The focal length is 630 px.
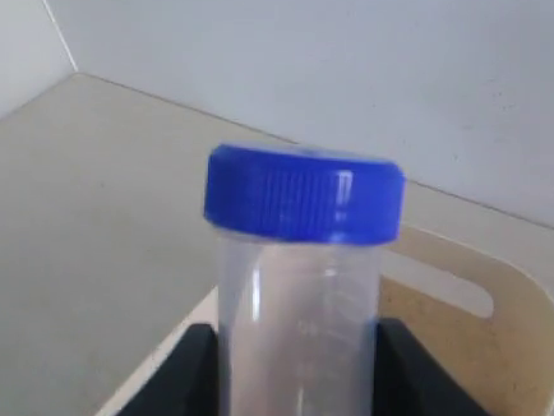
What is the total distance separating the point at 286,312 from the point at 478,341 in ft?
1.043

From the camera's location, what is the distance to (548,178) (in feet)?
1.670

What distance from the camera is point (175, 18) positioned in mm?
682

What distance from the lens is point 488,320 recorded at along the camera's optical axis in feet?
1.197

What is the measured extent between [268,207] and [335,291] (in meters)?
0.018

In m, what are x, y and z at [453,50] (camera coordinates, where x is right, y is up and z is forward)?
(0.137, 0.122, 0.484)

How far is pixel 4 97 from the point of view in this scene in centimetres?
83.8

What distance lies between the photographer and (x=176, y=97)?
79.6 cm

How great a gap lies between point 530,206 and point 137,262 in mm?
360

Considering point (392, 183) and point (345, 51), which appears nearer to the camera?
point (392, 183)

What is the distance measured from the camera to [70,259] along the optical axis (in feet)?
2.033

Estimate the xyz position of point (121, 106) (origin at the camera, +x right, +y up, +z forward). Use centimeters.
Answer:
(-20.2, 13.3, 82.8)

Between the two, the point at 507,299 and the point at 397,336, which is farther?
the point at 507,299

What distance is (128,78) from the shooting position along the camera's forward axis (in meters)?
0.840

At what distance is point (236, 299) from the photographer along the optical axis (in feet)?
0.345

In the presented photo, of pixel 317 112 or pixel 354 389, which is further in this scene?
pixel 317 112

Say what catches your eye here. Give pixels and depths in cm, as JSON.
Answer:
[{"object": "blue screw cap", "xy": [303, 195], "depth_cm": 9.5}, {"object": "cream bin", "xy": [488, 354], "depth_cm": 38.6}]

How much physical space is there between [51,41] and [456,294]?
69.2 centimetres
